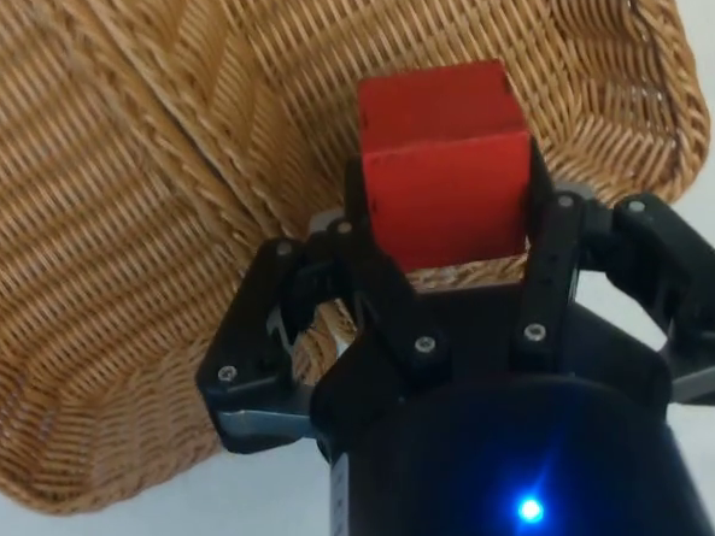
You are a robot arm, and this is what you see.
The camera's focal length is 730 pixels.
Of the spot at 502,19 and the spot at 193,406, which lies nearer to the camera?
spot at 502,19
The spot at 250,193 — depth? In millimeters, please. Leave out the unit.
312
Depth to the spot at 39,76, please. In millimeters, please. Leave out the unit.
326
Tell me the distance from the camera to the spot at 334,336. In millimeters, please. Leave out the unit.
362
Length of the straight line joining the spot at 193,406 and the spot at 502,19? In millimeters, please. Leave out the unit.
254
